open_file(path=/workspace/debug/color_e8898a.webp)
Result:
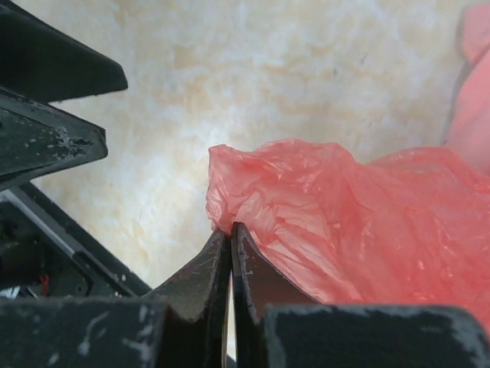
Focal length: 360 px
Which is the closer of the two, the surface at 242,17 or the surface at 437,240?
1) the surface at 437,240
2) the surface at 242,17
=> 1
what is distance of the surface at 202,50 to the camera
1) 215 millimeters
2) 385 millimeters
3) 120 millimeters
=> 2
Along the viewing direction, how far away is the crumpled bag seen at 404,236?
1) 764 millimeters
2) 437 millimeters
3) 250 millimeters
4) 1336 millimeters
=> 3
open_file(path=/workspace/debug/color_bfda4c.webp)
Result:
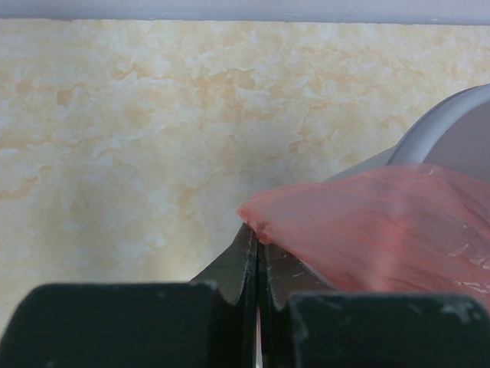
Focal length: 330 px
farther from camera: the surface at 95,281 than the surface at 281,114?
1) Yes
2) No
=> 2
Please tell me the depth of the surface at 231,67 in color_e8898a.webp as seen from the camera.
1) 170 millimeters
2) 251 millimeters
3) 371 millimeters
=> 3
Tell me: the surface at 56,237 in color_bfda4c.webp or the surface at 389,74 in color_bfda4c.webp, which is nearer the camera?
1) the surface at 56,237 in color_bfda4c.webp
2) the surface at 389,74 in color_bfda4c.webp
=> 1
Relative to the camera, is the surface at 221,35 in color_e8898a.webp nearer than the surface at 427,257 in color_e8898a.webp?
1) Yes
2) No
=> 2
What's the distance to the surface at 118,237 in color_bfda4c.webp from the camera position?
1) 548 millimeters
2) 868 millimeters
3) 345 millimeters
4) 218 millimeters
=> 3
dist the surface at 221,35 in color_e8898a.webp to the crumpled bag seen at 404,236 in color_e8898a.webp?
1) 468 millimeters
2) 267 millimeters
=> 2
